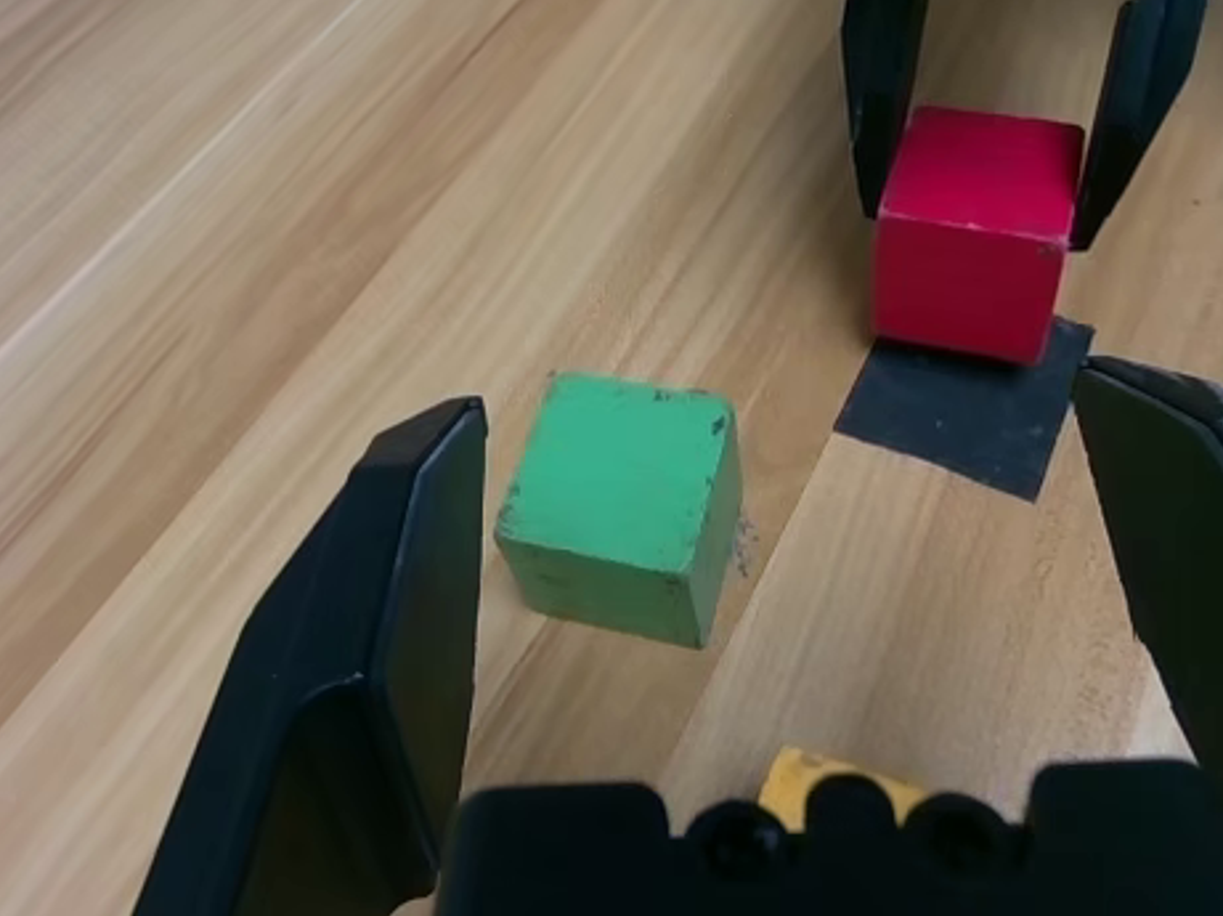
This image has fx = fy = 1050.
The red block seen at (974, 234) measures four centimetres across.
Comparing the wooden table and the green block seen at (616, 497), the more distant object is the wooden table.
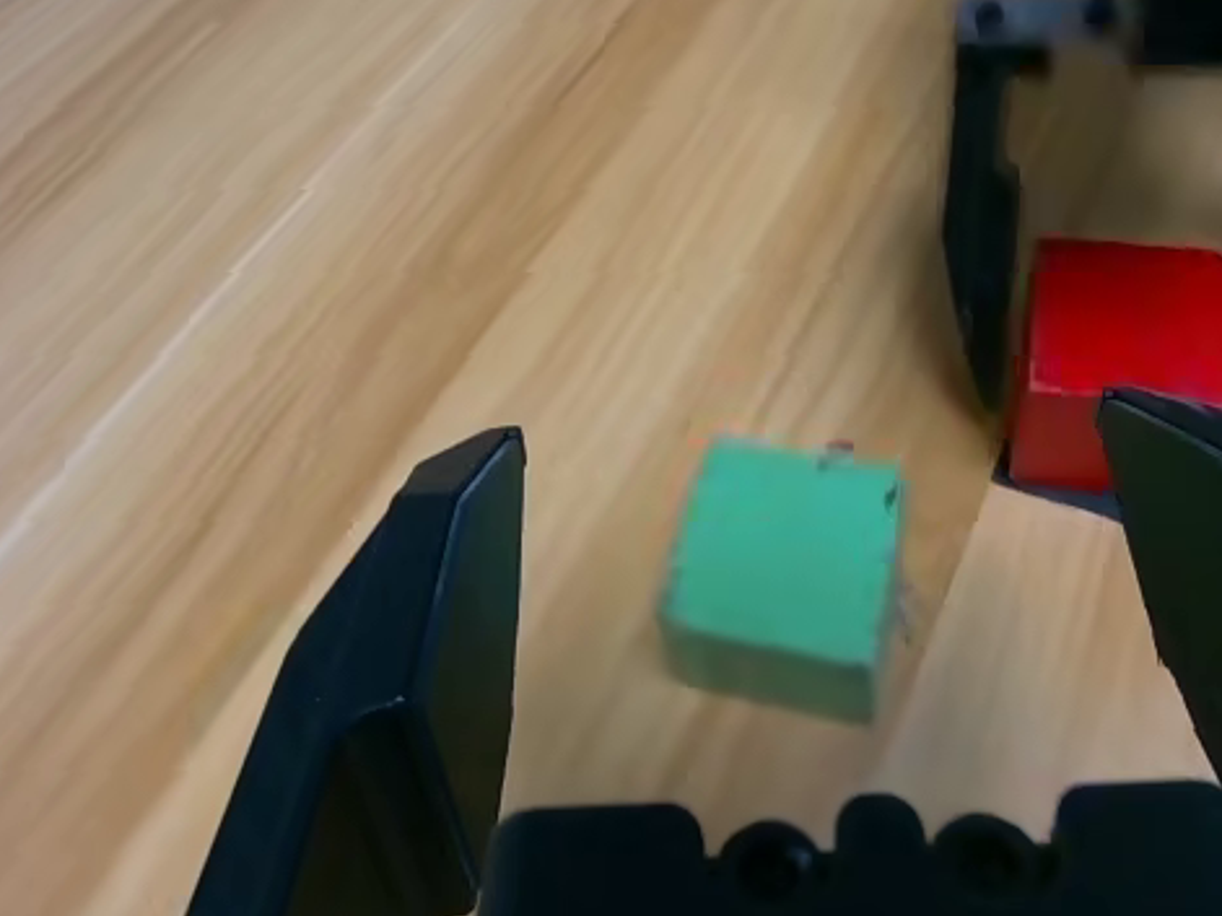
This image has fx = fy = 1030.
The green block measures four centimetres across.
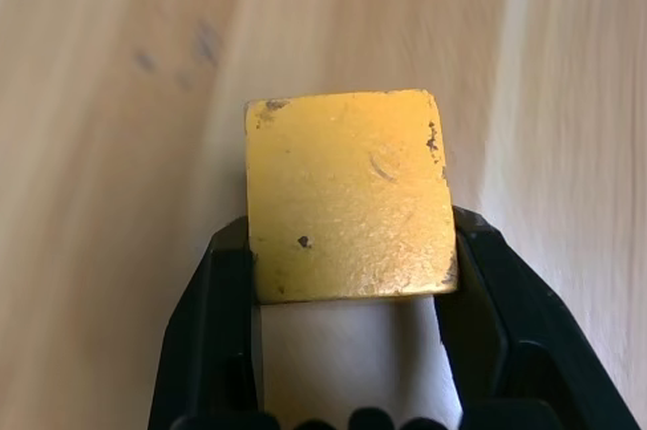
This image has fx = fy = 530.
The yellow block measures four centimetres across.
